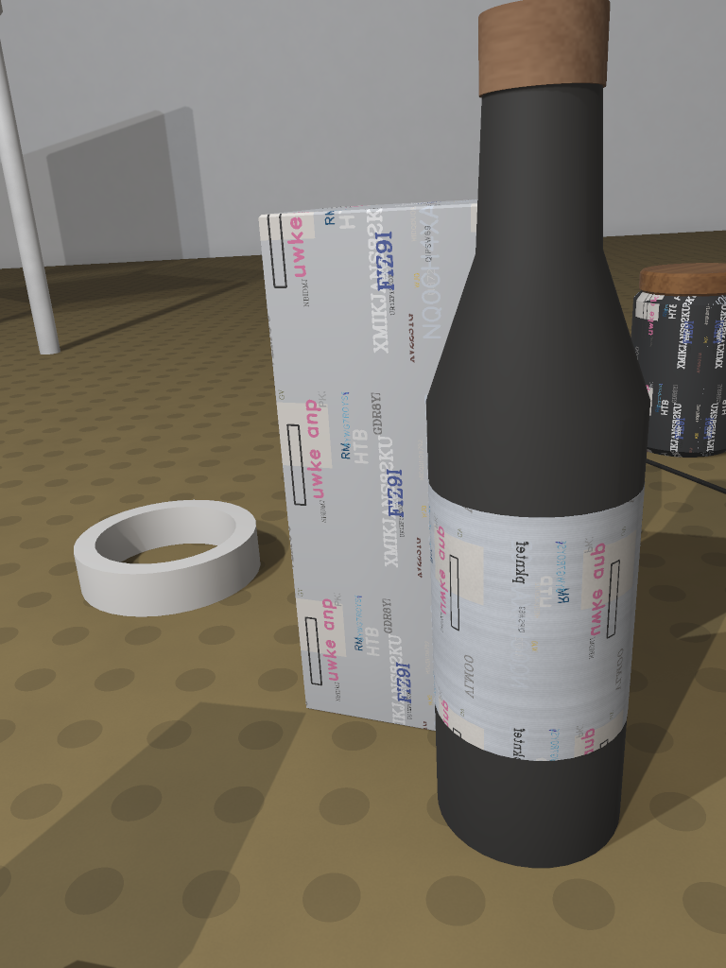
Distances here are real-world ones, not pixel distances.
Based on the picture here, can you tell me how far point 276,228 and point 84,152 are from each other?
9.420 feet

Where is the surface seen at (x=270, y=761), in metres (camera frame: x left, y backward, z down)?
(0.034, -0.287, 0.102)

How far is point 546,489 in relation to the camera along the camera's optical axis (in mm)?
193

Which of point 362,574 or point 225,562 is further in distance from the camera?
point 225,562

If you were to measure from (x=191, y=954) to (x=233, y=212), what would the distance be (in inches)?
110.41

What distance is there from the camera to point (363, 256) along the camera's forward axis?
242 millimetres

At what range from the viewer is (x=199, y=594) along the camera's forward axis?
0.396 metres

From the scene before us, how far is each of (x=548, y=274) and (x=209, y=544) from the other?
12.87 inches

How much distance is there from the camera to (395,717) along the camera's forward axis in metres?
0.301

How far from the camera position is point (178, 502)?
474 mm

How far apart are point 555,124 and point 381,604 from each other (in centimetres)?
16.9

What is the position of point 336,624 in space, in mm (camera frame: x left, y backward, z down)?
(10, -295, 53)

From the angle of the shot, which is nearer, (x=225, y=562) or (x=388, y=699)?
(x=388, y=699)

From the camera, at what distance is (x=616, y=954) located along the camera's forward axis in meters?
0.208

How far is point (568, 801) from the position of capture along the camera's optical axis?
0.747 feet

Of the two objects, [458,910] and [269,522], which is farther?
[269,522]

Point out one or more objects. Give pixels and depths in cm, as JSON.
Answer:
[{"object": "box", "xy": [362, 438], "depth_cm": 26.4}, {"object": "jar", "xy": [683, 356], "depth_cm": 53.9}]

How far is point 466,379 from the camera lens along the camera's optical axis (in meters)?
0.197
